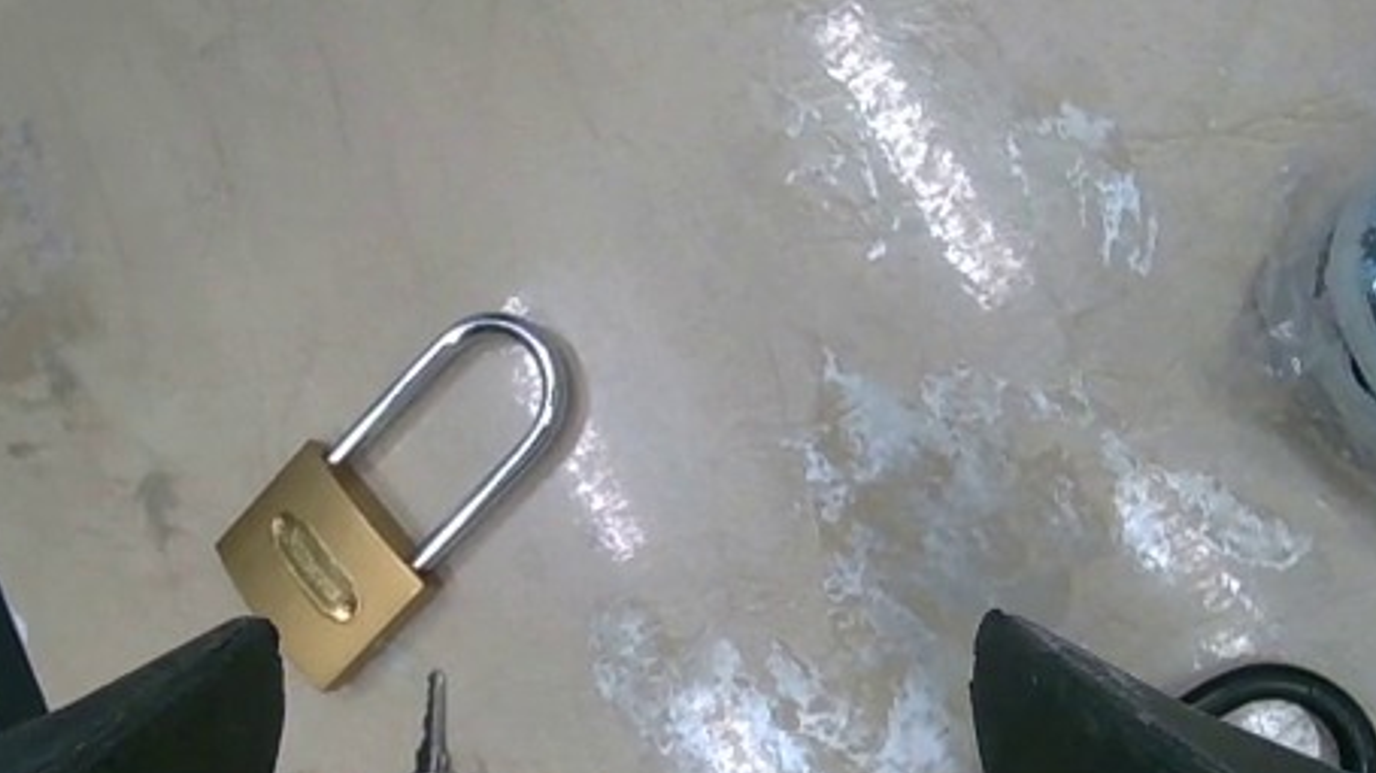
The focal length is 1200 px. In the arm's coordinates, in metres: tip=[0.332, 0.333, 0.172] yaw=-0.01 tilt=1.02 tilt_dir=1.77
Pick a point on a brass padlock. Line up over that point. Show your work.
Brass padlock: pixel (322, 562)
Spot straight below the gripper: (834, 636)
Gap right in the picture ≈ -0.139 m
Gap up in the picture ≈ 0.021 m
Picture right, in the arm's axes = (cos(yaw), sin(yaw)) = (cos(-0.01), sin(-0.01)) = (1.000, -0.010)
Picture up, in the arm's axes = (-sin(yaw), cos(yaw)) = (0.010, 1.000)
Move = gap right · picture right + gap up · picture up = -0.139 · (1.000, -0.010) + 0.021 · (0.010, 1.000) = (-0.139, 0.022) m
Goal = tip + move = (0.332, 0.333) + (-0.139, 0.022) = (0.193, 0.355) m
Distance to move = √((-0.139)² + 0.022²) = 0.141 m
Lined up to begin with (within 0.02 m)? 0.141 ≥ 0.02, so no
